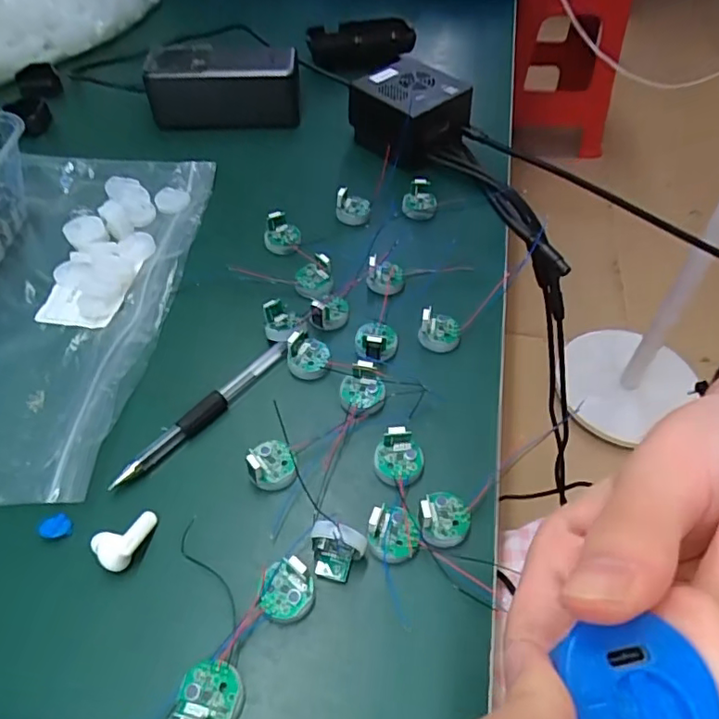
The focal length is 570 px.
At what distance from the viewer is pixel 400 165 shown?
1.537 ft

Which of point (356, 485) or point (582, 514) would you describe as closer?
point (582, 514)

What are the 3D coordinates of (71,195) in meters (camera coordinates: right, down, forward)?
(-0.227, -0.129, 0.450)

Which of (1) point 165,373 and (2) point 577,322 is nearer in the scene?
(1) point 165,373

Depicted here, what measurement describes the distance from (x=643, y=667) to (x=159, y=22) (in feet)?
2.67

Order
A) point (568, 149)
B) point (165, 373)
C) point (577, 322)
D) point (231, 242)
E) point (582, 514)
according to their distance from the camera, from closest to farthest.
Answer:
1. point (582, 514)
2. point (165, 373)
3. point (231, 242)
4. point (577, 322)
5. point (568, 149)

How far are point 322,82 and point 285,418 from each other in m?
0.34

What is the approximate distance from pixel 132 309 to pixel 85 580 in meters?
0.18

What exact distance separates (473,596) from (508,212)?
288mm

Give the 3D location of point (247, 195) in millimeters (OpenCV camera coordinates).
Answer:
(-89, -131, 455)

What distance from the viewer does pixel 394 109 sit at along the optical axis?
0.45 metres

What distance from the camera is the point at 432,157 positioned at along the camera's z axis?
0.47 meters

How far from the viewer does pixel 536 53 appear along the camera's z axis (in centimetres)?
193.3

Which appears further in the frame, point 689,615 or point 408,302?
point 408,302

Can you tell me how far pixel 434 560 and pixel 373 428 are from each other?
0.08 meters

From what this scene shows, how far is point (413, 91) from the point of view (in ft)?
1.50

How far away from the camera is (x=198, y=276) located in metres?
0.38

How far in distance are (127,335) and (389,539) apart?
20.6cm

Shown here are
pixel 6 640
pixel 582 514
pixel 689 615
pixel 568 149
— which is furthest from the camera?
pixel 568 149

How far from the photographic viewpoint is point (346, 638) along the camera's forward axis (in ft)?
0.82

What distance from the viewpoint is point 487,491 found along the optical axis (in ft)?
0.93

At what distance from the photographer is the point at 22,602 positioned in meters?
0.26

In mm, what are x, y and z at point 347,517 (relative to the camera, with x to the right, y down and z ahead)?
(-6, 79, 285)
